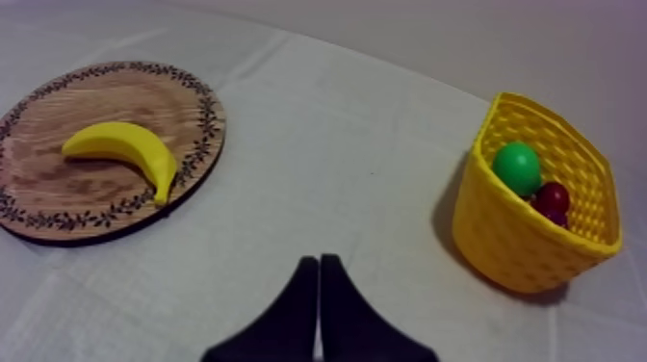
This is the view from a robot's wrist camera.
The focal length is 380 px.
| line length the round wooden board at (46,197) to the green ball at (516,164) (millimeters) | 499 |
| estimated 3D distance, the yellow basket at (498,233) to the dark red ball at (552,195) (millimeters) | 160 |
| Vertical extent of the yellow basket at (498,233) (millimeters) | 103 |
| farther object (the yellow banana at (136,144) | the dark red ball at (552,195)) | dark red ball |
